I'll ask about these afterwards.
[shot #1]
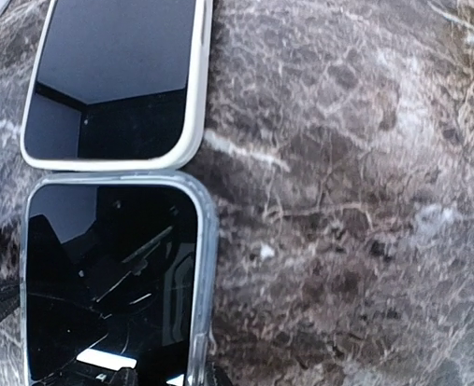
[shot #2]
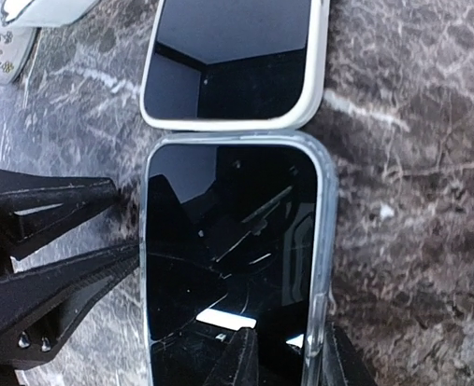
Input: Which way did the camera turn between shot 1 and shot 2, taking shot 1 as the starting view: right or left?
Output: left
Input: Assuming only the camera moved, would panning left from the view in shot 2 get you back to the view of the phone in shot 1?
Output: no
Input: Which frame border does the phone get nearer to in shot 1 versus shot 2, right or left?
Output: left
